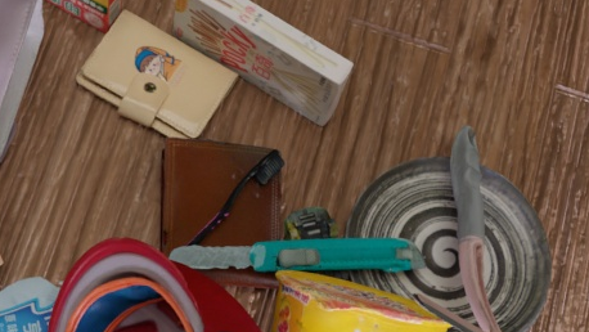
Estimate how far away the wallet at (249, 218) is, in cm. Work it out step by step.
Edge pixels: (221, 141), (221, 284)
True size across the view: about 11.6 cm
Apparent size = 284 - 141 = 143 px
Focal length: about 1180 px
Distance from the camera = focal length * true size / apparent size = 1180 * 11.6 / 143 = 95.7 cm
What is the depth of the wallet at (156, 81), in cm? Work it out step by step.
Edge pixels: (95, 46), (214, 115)
True size across the view: about 11.6 cm
Apparent size = sqrt((214 - 95)^2 + (115 - 46)^2) = 138 px
Distance from the camera = focal length * true size / apparent size = 1180 * 11.6 / 138 = 99.2 cm
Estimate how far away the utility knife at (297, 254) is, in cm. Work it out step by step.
Edge pixels: (169, 254), (422, 254)
True size across the view: about 19.9 cm
Apparent size = 422 - 169 = 253 px
Distance from the camera = focal length * true size / apparent size = 1180 * 19.9 / 253 = 92.8 cm
